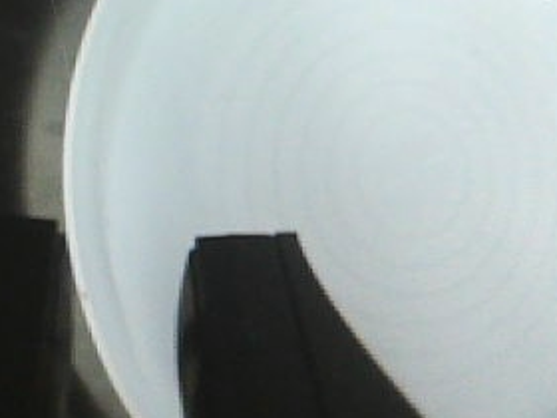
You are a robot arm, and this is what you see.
In camera coordinates, the spot at 138,88 has a depth of 22 cm.
From the spot at 277,172 to the spot at 219,381 it is 15 cm.
Relative to the camera, the spot at 201,291 sits at a depth of 10 cm.
From the viewpoint of this photo, the spot at 219,381 is 9 cm away.
